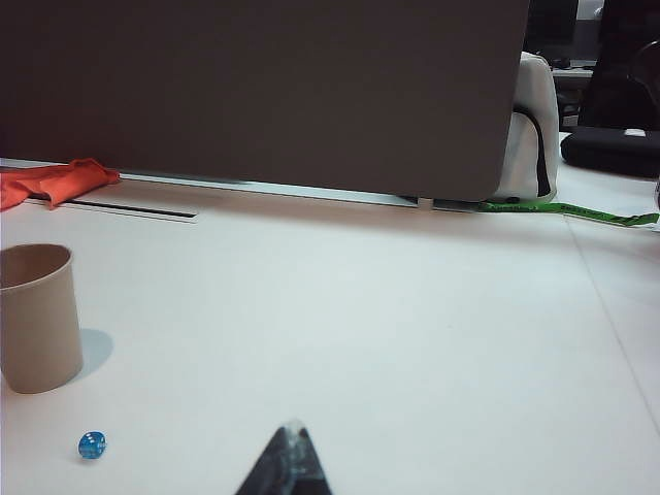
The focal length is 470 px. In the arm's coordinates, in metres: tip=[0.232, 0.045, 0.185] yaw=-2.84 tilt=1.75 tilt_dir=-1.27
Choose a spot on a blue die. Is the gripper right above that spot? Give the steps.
Blue die: at (93, 442)
Where the gripper would land: below the image
Error right in the image ≈ -0.143 m
Error up in the image ≈ 0.148 m
Image right, in the arm's axes = (cos(yaw), sin(yaw)) = (cos(-2.84), sin(-2.84)) = (-0.955, -0.297)
Image up, in the arm's axes = (-sin(yaw), cos(yaw)) = (0.297, -0.955)
Move = error right × image right + error up × image up = -0.143 × (-0.955, -0.297) + 0.148 × (0.297, -0.955) = (0.181, -0.099) m
New position = tip + move = (0.232, 0.045) + (0.181, -0.099) = (0.413, -0.054) m
Length of the move = √(0.181² + (-0.099)²) = 0.206 m
Lined up (within 0.02 m)? 0.206 ≥ 0.02, so no
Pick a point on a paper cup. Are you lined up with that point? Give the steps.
Paper cup: at (39, 330)
Where the gripper would land: below the image
Error right in the image ≈ -0.201 m
Error up in the image ≈ 0.205 m
Image right, in the arm's axes = (cos(yaw), sin(yaw)) = (cos(-2.84), sin(-2.84)) = (-0.955, -0.297)
Image up, in the arm's axes = (-sin(yaw), cos(yaw)) = (0.297, -0.955)
Move = error right × image right + error up × image up = -0.201 × (-0.955, -0.297) + 0.205 × (0.297, -0.955) = (0.253, -0.136) m
New position = tip + move = (0.232, 0.045) + (0.253, -0.136) = (0.485, -0.091) m
Length of the move = √(0.253² + (-0.136)²) = 0.287 m
Lined up (within 0.02 m)? 0.287 ≥ 0.02, so no
